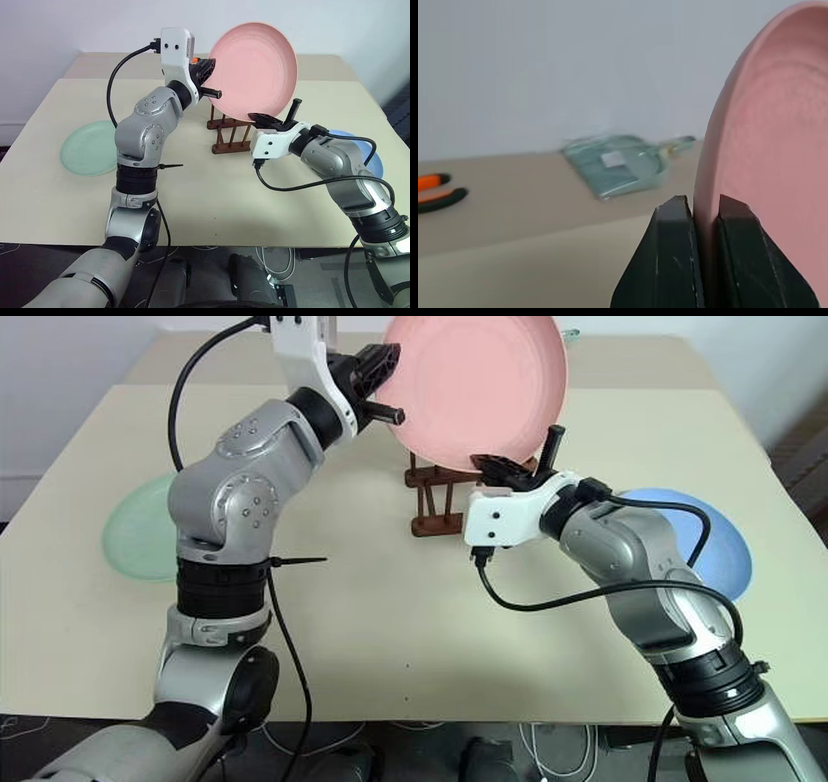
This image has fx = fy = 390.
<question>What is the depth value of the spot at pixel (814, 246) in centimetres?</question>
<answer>13.8 cm</answer>
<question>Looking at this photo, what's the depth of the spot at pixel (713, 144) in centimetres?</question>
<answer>8.6 cm</answer>
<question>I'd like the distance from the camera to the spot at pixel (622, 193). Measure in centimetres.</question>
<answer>52.7 cm</answer>
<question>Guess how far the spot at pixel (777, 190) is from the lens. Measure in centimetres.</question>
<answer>13.3 cm</answer>
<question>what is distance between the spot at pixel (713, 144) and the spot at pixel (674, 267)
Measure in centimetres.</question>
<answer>3.2 cm</answer>
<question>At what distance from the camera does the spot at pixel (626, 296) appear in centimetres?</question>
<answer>6.4 cm</answer>
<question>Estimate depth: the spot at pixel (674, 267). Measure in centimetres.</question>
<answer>6.6 cm</answer>
